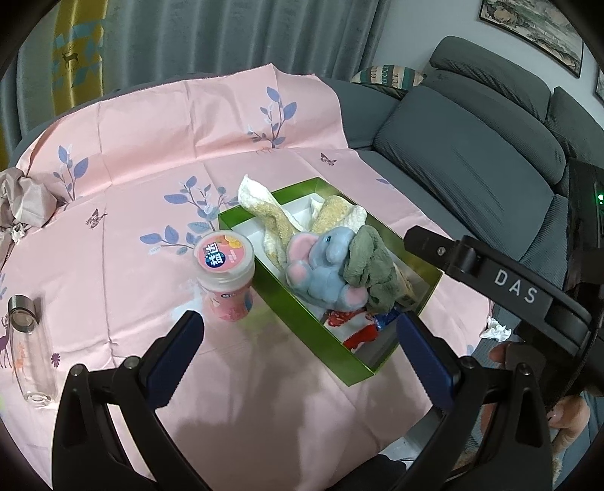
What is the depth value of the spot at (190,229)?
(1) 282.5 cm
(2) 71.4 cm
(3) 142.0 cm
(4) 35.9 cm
4

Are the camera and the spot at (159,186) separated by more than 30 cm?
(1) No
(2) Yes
2

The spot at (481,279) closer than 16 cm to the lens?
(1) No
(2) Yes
2

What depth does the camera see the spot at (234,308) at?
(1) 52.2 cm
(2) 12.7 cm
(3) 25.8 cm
3

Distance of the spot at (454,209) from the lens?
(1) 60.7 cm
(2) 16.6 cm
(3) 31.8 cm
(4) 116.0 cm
1

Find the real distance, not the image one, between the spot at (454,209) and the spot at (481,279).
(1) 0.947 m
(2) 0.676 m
2

